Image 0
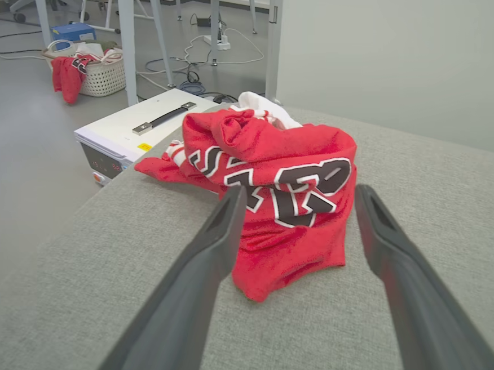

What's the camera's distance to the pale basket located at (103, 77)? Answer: Approx. 115.2 cm.
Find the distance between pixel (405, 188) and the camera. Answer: Approx. 27.4 cm.
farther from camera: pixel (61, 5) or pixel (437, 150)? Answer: Pixel (61, 5).
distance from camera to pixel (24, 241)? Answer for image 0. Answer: Approx. 73.8 cm.
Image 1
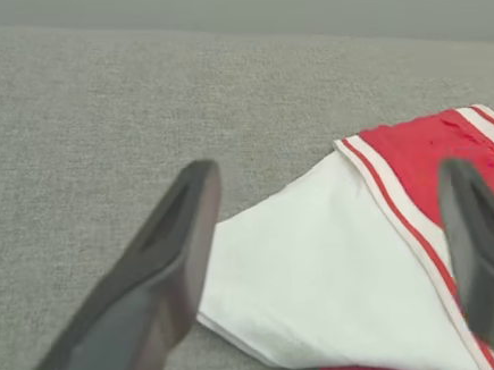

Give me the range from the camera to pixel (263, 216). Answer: Approx. 25.7 cm.
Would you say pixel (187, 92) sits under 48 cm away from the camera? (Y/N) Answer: Y.
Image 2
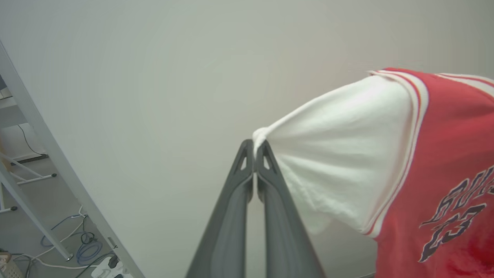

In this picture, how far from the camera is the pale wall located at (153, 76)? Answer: Approx. 25.3 cm.
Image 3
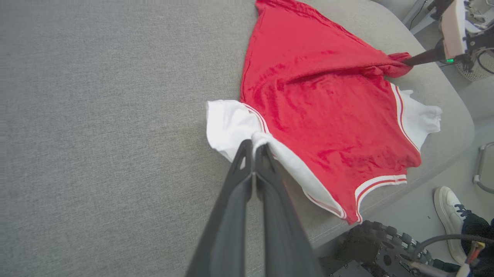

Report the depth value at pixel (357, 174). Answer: Approx. 26.8 cm.
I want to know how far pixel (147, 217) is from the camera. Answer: Approx. 18.4 cm.
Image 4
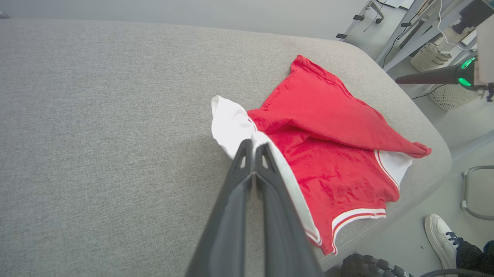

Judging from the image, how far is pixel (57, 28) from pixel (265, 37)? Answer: Approx. 40.7 cm.
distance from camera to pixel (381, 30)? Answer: Approx. 215.9 cm.
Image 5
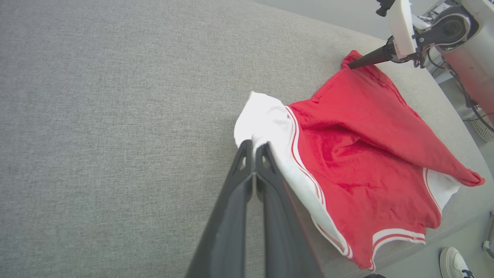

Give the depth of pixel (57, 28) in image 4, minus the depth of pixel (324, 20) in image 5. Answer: -37.2 cm.
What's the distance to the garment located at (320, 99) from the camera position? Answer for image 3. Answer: Approx. 28.8 cm.
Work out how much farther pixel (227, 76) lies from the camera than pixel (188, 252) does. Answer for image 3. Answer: Approx. 7.5 cm.
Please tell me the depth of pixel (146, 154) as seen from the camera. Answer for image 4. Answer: Approx. 22.0 cm.
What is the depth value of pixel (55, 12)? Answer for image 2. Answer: Approx. 20.5 cm.
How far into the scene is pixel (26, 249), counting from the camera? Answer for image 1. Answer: Approx. 24.2 cm.
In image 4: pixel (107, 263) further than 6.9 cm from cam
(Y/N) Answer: Y.
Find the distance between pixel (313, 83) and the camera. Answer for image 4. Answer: Approx. 38.7 cm.
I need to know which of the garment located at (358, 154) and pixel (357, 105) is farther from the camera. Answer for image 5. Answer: Pixel (357, 105).
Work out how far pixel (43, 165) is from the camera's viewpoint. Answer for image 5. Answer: Approx. 15.2 cm.
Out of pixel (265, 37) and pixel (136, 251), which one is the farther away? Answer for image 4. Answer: Pixel (265, 37).
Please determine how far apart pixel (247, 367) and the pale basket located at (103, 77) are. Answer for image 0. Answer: Approx. 125.2 cm.
